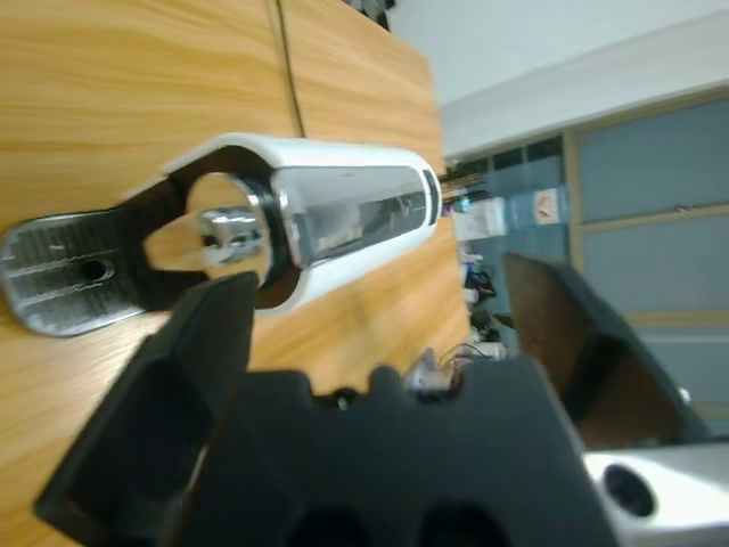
Depth to the point at x=653, y=429, please. Measure in centimeters.
about 6.7 cm
Work out how far the point at x=695, y=29 is from the camera's viewpoint. Measure in centimeters.
about 150.4 cm
Find the distance between the point at x=27, y=405 and the camera. Measure in centimeters.
about 23.0 cm
Tell me the distance from the camera to the point at x=391, y=284. Measure in centimeters.
about 67.8 cm
Of the point at x=539, y=508 and the point at x=312, y=323, which is a longer way from the camera?
the point at x=312, y=323
How far does the camera sit from the point at x=96, y=72 (centimeters)?
about 27.4 cm
How far is the point at x=27, y=405 to the point at x=539, y=508 (centimeters)?
about 32.7 cm
